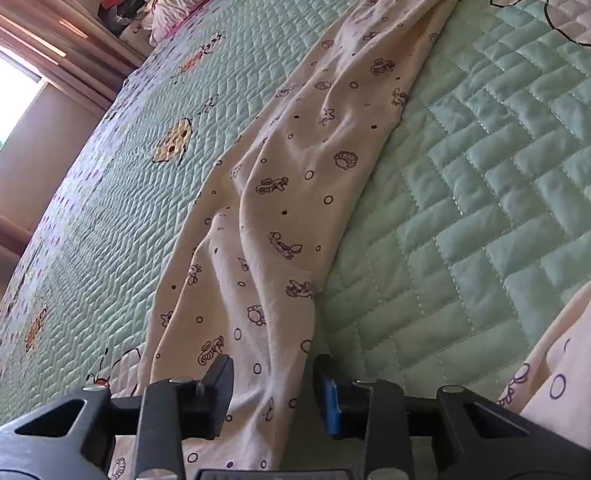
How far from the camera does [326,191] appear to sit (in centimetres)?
19.9

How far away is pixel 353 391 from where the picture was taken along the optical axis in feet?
0.322

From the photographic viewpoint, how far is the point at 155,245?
1.097ft

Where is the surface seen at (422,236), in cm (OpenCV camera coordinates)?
(5.3, -0.2, 15.8)

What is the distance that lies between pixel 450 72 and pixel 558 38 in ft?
0.223

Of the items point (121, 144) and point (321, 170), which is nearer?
point (321, 170)

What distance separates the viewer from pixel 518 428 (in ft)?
0.227

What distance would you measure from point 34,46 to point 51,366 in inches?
89.65

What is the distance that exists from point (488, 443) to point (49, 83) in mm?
2648

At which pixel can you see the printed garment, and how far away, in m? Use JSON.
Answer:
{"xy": [269, 224], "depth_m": 0.197}

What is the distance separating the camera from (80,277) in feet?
1.532

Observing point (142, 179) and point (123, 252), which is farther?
point (142, 179)

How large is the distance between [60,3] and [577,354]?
2663 mm

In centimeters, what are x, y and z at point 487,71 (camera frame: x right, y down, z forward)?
(10.2, -9.0, 17.7)

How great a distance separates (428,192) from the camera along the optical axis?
0.167m

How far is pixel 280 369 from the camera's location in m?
0.143

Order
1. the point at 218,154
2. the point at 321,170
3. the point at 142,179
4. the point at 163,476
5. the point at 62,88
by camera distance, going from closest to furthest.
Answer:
the point at 163,476
the point at 321,170
the point at 218,154
the point at 142,179
the point at 62,88

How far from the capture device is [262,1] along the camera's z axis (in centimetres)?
61.2
